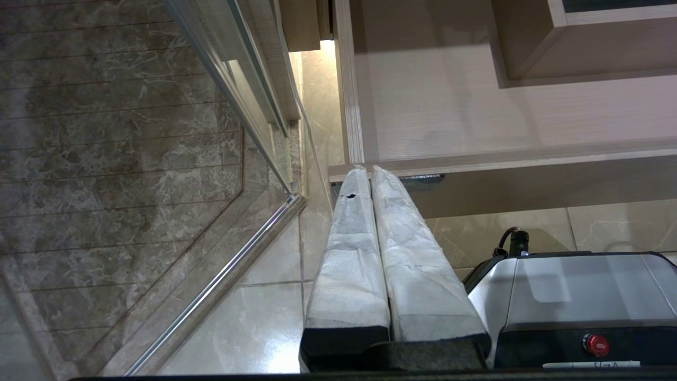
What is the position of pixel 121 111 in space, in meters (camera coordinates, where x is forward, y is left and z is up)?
(0.731, 0.444, 0.172)

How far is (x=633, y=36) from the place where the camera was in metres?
0.422

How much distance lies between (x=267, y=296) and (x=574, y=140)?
1.841ft

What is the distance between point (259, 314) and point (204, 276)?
0.401 ft

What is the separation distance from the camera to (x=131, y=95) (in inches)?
29.20

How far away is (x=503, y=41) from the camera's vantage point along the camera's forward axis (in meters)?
0.500

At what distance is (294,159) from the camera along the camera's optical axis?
69.8 cm

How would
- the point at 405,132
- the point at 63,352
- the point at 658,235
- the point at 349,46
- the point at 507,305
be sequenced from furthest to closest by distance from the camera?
the point at 658,235 → the point at 63,352 → the point at 405,132 → the point at 507,305 → the point at 349,46

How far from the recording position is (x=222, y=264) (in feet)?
2.087

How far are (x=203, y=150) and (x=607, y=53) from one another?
0.695 meters

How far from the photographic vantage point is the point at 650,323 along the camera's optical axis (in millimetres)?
415

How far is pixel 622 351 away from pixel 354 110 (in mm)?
436

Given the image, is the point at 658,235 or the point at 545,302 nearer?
the point at 545,302

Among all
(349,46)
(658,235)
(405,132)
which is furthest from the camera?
(658,235)

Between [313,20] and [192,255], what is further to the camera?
[192,255]

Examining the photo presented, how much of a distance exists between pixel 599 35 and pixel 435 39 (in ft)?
0.678

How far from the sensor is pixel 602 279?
43.1 cm

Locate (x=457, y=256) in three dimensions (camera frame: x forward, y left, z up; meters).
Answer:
(0.679, -0.252, -0.128)

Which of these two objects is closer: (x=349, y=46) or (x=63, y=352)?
(x=349, y=46)

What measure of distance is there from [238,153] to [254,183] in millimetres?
75

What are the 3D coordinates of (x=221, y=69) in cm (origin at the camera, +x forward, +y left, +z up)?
(30.6, 9.7, 10.9)

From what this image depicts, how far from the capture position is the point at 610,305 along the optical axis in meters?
0.422

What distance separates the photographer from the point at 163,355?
60.2 cm
